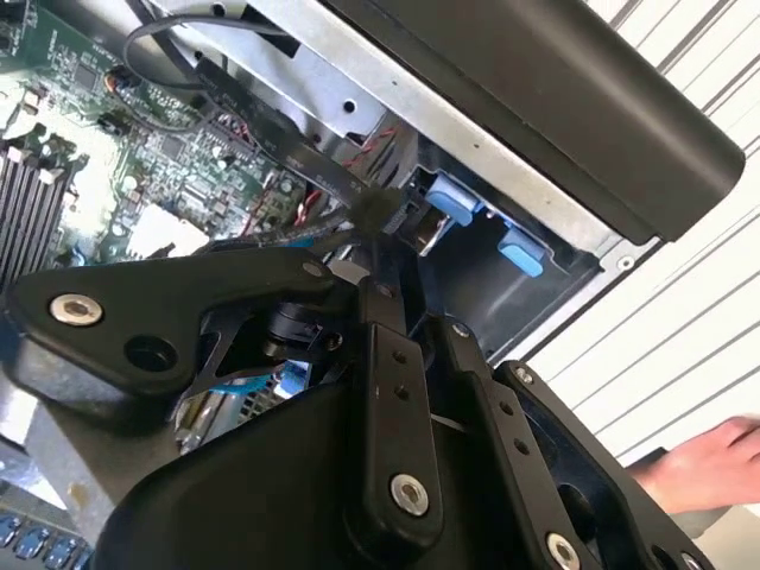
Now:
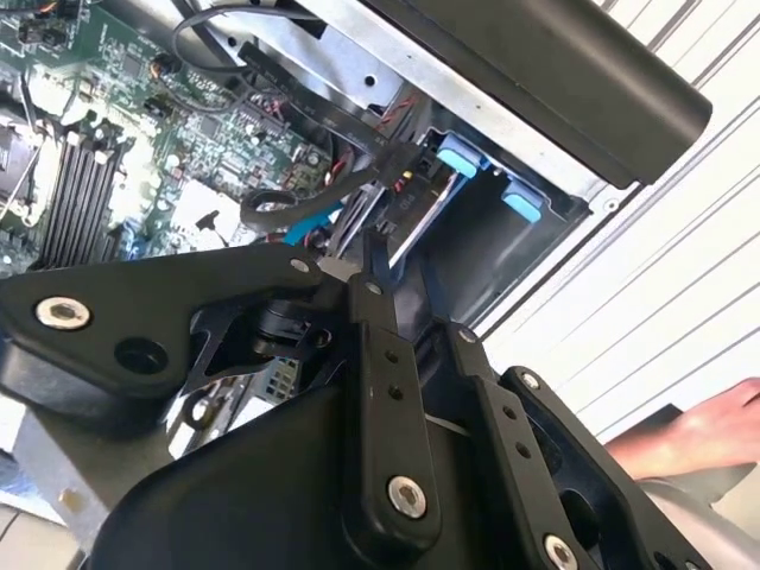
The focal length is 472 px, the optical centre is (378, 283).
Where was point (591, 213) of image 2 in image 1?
[602, 270]
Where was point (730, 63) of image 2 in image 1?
[731, 101]
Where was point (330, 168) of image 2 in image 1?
[304, 198]
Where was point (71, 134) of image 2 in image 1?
[13, 150]
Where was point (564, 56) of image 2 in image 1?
[580, 91]
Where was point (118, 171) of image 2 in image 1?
[68, 192]
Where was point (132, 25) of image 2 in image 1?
[86, 33]
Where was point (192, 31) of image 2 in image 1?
[154, 41]
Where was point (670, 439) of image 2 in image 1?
[657, 478]
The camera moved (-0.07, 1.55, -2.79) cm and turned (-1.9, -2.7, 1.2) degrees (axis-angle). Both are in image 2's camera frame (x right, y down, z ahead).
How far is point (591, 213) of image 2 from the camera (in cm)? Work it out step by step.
Match in image 1: (602, 270)
Lens distortion: small
Without the rotation = (602, 270) rotated by (1.9, 2.7, -1.2) degrees = (630, 249)
Parallax in x = 630 - 591 = 39 px
Pixels from centre = 630 - 378 = 252 px
Depth = (focal length * move right - pixels from centre * move ahead) / parallax = (472 * (-0.07) - 252 * (-2.79)) / 39 = (-33.04 - (-703.08)) / 39 = 670.04 / 39 = 17.2 cm
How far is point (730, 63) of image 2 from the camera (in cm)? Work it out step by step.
Match in image 1: (731, 101)
Lens distortion: small
Without the rotation = (731, 101) rotated by (1.9, 2.7, -1.2) degrees = (768, 67)
Parallax in x = 768 - 730 = 38 px
Pixels from centre = 768 - 378 = 390 px
Depth = (focal length * move right - pixels from centre * move ahead) / parallax = (472 * (-0.07) - 390 * (-2.79)) / 38 = (-33.04 - (-1088.1)) / 38 = 1055.06 / 38 = 27.8 cm
